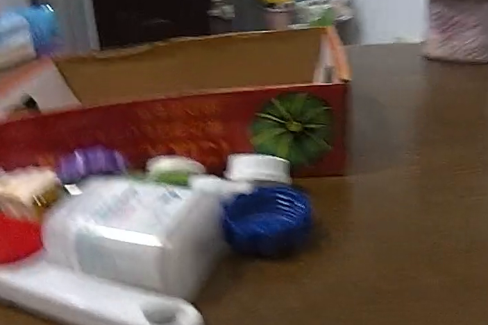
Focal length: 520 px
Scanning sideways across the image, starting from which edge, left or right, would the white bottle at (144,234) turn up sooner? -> left
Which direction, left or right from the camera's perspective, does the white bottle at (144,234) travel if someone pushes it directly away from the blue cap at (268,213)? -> left
